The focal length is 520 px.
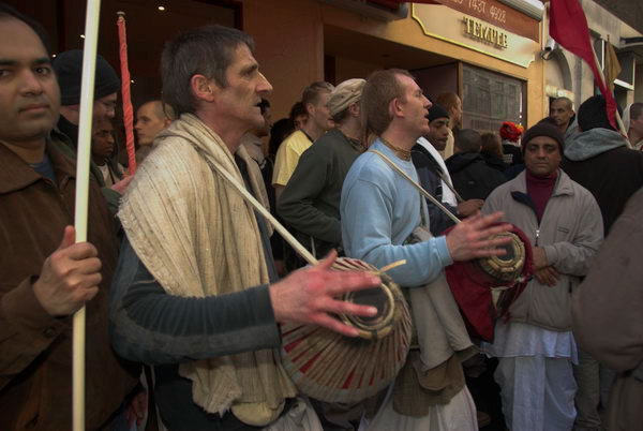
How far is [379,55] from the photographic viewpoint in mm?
9359

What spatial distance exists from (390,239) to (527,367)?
149cm

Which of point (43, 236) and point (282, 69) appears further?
point (282, 69)

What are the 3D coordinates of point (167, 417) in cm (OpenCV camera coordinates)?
(-46, 61, 156)

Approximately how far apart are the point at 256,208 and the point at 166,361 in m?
0.46

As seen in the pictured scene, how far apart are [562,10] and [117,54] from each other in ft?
14.1

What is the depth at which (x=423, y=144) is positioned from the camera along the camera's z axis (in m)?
3.39

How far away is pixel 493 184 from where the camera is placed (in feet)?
14.3

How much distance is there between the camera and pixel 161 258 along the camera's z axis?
130 cm

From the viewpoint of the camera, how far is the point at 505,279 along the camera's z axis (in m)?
2.03

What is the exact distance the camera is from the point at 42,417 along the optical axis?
4.43 ft

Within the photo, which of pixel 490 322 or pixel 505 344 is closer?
pixel 490 322

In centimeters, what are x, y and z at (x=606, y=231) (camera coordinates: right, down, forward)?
(203, 11, 372)

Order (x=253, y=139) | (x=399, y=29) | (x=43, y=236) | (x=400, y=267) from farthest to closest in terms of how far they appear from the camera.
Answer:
(x=399, y=29) → (x=253, y=139) → (x=400, y=267) → (x=43, y=236)

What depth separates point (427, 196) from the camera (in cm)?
230

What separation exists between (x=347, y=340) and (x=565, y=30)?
4.03 meters

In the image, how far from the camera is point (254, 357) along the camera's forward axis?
1.49 meters

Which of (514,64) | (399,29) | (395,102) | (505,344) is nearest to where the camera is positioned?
(395,102)

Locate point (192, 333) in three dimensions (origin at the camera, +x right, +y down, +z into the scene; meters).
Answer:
(-0.31, 0.28, 1.24)

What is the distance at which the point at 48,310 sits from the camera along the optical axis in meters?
1.17

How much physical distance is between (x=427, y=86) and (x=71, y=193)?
968cm

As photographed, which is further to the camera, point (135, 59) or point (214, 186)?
point (135, 59)

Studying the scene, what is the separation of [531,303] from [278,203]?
167cm
